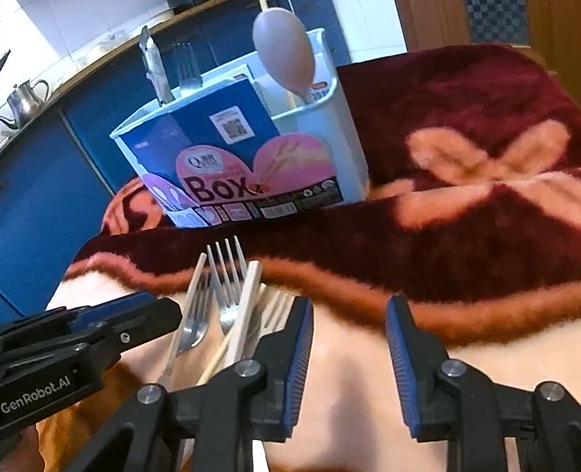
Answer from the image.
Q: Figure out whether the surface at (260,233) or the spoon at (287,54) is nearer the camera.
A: spoon at (287,54)
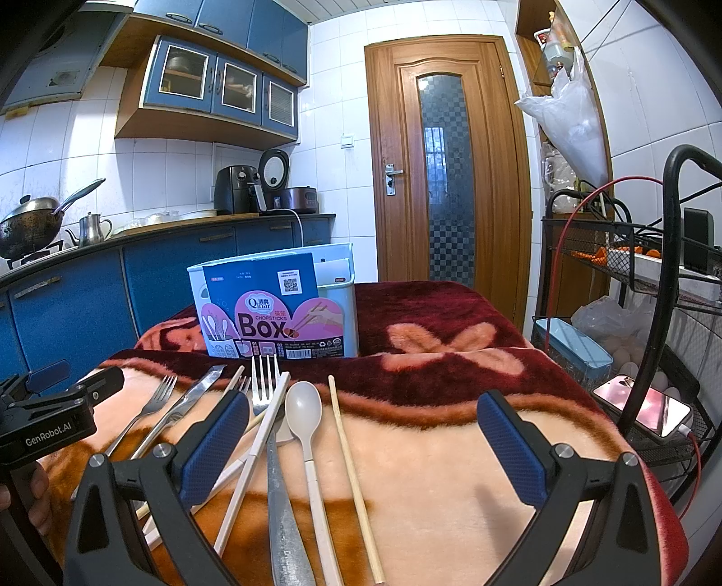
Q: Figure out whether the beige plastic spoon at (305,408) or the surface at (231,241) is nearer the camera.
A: beige plastic spoon at (305,408)
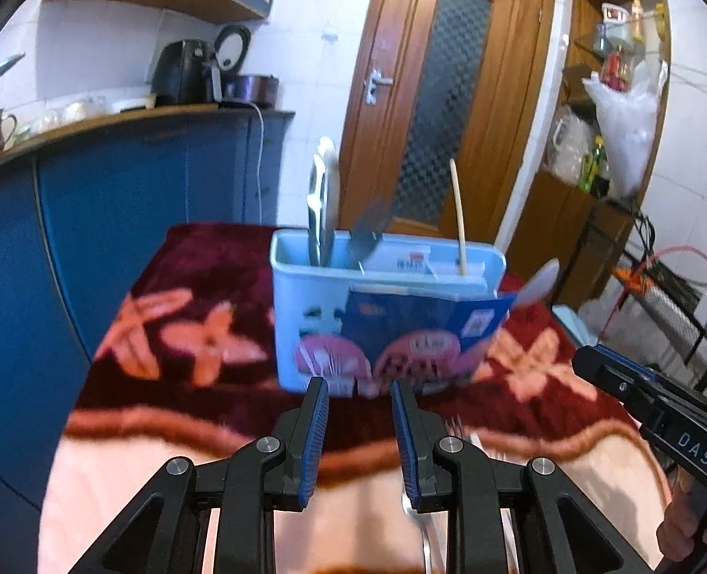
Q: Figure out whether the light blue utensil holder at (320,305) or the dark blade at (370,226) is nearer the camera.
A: light blue utensil holder
